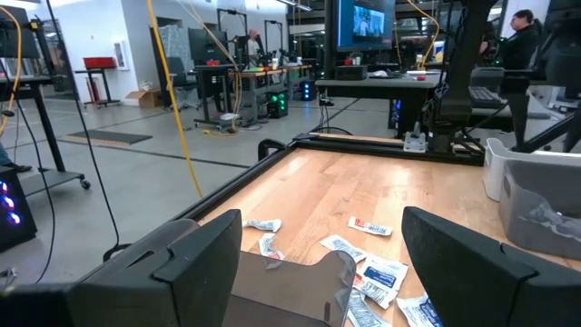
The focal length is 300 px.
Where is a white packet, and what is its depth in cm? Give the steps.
Pixel: (336, 243)
Edges: (326, 238), (364, 258)
Size in pixels = √((364 − 326)² + (258 − 238)²) = 43 px
Real size ≈ 6.0 cm
Depth = focal length × real size / size in pixels = 300 × 6.0 / 43 = 41.9 cm
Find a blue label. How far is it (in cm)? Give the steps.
Pixel: (382, 277)
Edges: (366, 270), (394, 282)
Size in pixels = √((394 − 366)² + (282 − 270)²) = 30 px
Real size ≈ 3.3 cm
Depth = focal length × real size / size in pixels = 300 × 3.3 / 30 = 33.0 cm
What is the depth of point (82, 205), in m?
2.333
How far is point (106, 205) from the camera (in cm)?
232.3
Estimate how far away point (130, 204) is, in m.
2.316
